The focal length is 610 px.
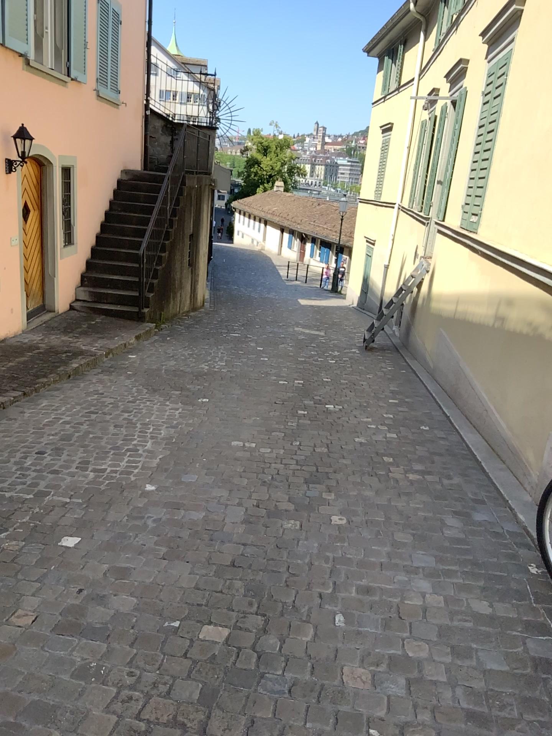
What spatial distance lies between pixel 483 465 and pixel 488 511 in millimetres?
763

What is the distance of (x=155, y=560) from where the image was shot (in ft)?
8.90

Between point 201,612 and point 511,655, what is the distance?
1.16 meters

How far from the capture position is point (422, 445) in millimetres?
4535

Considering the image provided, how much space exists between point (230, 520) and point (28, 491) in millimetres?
1119

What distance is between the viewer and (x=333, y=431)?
15.5ft

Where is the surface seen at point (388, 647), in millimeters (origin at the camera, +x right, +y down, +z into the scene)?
(405, 1027, 2244)

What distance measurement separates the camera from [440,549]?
2955mm

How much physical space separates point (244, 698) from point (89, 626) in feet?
2.18

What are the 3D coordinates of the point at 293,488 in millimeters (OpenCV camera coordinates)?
(94, 716, 3580)

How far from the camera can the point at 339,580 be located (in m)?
2.64

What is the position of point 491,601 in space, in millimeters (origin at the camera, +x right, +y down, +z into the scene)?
(894, 980, 2561)

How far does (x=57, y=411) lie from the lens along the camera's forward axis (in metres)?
4.79

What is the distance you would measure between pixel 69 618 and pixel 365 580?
47.6 inches

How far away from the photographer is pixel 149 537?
9.55 ft

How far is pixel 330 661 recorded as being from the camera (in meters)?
2.15

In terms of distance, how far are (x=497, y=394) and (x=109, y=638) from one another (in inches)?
127

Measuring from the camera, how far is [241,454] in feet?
13.5
